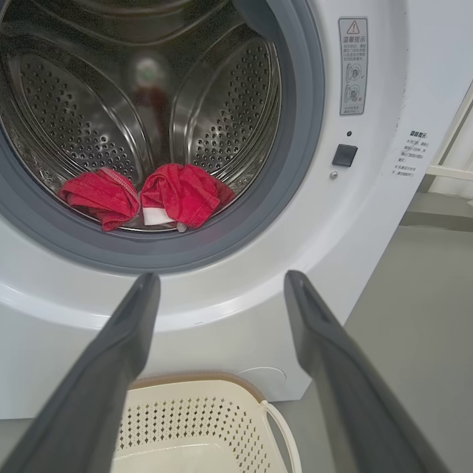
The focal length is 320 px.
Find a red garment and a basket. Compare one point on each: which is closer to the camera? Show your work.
Red garment: pixel (99, 191), depth ≈ 39.7 cm
Basket: pixel (196, 427), depth ≈ 52.7 cm
Compare the depths: 39.7 < 52.7
Answer: red garment
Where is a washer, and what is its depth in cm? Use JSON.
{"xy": [12, 276], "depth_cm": 35.8}
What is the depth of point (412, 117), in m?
0.309
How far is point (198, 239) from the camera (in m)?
0.393
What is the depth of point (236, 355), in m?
0.483
